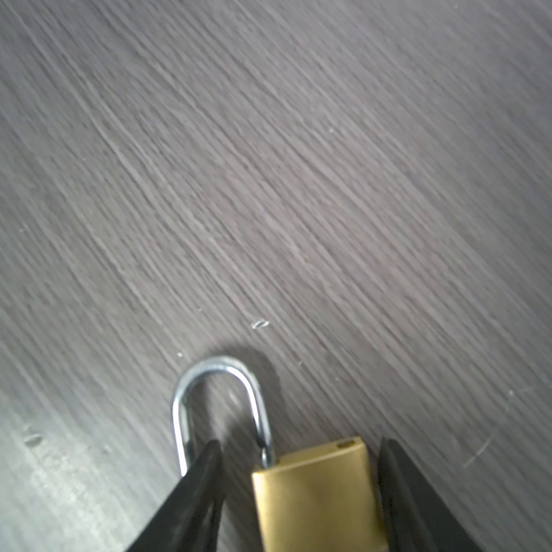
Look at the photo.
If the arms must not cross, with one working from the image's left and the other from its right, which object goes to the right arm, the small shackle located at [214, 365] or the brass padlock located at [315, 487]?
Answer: the brass padlock
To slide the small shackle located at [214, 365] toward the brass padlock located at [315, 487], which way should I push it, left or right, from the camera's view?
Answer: right
